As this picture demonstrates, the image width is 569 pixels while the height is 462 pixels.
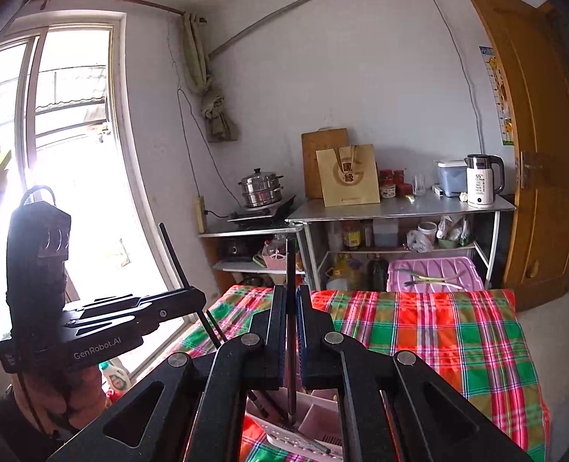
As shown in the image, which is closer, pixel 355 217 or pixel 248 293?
pixel 248 293

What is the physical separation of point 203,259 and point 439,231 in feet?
5.055

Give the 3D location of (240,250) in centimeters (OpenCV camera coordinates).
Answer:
(-29.8, 13.4, 155.4)

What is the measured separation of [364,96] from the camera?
122.1cm

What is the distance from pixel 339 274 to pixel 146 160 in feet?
4.490

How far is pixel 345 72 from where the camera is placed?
1201mm

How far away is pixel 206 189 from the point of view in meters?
1.544

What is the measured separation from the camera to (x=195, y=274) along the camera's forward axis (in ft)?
4.810

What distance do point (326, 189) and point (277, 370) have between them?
48.95 inches

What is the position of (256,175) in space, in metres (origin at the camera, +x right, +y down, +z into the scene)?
(-0.169, -0.338, 1.379)

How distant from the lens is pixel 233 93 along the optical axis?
152.3 centimetres

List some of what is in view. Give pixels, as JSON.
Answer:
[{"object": "window", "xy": [63, 170]}]

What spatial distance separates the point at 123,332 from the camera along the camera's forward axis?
9.4 cm

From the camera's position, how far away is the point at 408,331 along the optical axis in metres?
0.385

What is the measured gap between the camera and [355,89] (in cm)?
122.3

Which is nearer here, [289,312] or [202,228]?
[289,312]

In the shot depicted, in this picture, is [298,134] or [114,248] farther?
[114,248]

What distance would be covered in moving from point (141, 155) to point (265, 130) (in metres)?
0.869
